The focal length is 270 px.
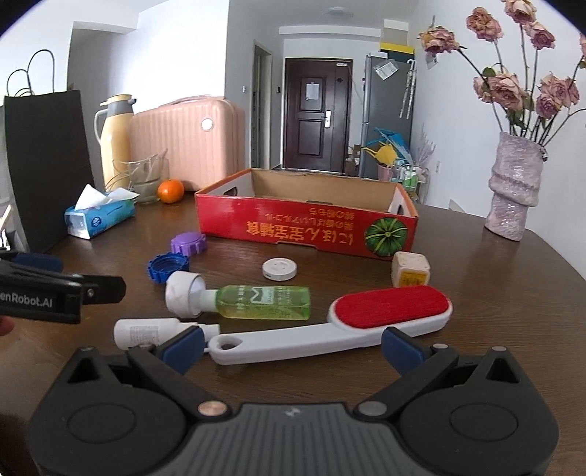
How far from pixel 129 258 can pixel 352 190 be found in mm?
446

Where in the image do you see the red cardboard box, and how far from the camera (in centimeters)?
(307, 227), 37.7 centimeters

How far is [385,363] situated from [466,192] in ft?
4.476

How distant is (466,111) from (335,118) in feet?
11.651

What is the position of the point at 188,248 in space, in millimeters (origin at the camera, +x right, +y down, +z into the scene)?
(-150, -23, 365)

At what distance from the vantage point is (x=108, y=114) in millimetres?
583

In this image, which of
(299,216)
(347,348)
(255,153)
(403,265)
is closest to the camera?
(347,348)

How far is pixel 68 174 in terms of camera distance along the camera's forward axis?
41.4cm

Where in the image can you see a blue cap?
(168, 267)

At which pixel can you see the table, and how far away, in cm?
[494,293], 30.9 cm

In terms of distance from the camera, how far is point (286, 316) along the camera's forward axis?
252mm

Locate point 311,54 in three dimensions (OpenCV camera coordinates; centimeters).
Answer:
(30.3, -362.8, 365.4)

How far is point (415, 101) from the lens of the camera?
7.752ft

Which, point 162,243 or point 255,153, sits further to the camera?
point 255,153

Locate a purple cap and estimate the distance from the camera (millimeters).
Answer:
(188, 243), 368 millimeters

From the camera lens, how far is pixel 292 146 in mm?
4633

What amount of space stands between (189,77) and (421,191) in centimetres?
265.8

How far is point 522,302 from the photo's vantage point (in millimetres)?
285

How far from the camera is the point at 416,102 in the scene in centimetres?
228.7

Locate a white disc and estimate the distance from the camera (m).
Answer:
(279, 269), 0.331 m

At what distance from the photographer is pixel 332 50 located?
3.550 m

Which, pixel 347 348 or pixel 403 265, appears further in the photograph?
pixel 403 265

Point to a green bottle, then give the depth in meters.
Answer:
(256, 302), 0.246 meters
